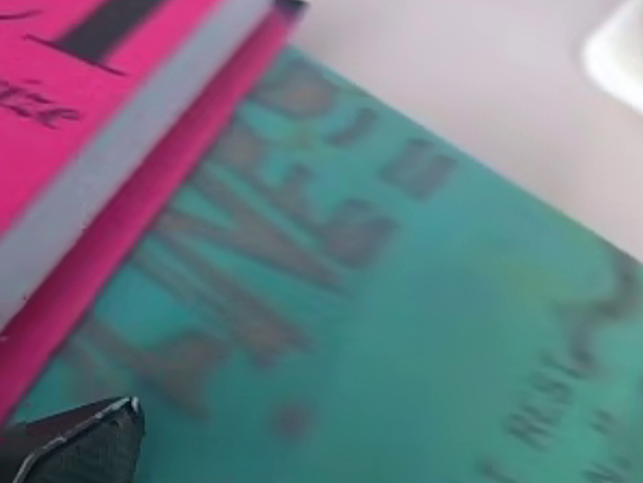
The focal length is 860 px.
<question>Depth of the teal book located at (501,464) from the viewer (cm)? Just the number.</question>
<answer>11.1</answer>
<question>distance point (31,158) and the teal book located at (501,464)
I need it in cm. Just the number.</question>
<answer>7.0</answer>
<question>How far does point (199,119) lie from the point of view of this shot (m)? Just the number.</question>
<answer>0.140</answer>
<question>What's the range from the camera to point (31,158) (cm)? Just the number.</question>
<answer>9.9</answer>
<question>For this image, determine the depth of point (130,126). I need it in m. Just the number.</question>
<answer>0.114</answer>
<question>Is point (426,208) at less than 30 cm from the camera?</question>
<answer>yes</answer>
